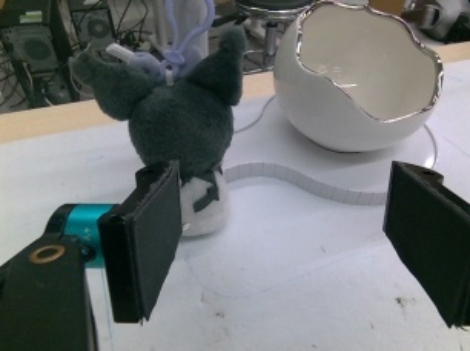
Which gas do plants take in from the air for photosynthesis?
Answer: Plants take in carbon dioxide for photosynthesis.
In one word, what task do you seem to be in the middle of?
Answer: Grasping
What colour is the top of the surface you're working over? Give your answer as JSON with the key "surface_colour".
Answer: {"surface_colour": "white"}
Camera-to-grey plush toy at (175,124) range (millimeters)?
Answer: around 183 mm
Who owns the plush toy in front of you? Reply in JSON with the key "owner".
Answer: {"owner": "can't tell from the photo"}
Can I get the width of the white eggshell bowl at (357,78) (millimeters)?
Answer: around 125 mm
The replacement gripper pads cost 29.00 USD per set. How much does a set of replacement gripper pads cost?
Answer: A set of replacement gripper pads costs 29.00 USD.
